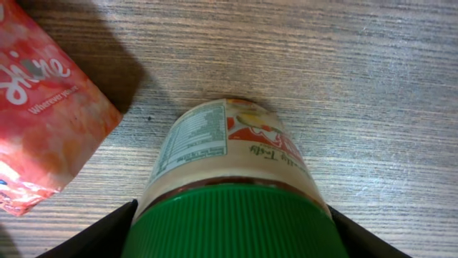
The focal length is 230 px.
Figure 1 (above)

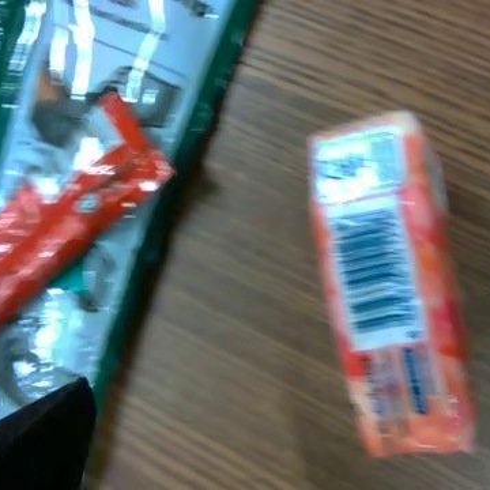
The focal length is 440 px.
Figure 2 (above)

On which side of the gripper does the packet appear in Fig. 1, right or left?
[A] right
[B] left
B
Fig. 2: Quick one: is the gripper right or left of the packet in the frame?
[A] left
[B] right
A
